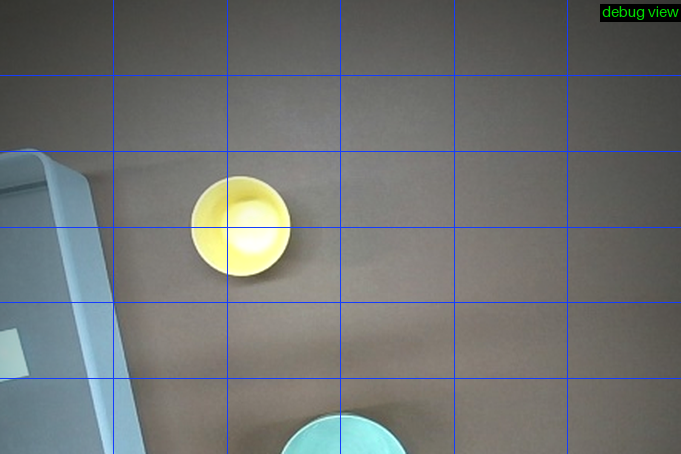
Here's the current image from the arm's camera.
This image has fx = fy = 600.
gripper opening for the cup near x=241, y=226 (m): 0.08
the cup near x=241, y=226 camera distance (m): 0.53
